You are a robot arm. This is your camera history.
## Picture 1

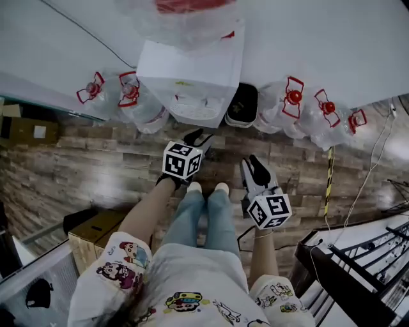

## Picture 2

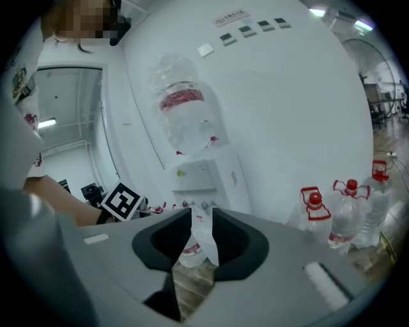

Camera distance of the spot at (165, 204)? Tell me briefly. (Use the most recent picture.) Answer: Looks like 827 millimeters.
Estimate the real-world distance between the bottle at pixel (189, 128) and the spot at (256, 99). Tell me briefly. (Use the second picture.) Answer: Around 371 millimeters, point to point.
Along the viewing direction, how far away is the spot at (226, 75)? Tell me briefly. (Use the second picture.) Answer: Approximately 417 millimeters.
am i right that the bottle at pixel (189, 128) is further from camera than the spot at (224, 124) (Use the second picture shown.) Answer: no
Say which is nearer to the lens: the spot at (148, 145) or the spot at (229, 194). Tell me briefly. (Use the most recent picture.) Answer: Should be the spot at (229, 194).
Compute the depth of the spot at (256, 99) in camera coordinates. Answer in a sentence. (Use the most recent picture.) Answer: It's about 400 millimeters away.
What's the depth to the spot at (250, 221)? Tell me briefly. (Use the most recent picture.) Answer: About 71 millimeters.
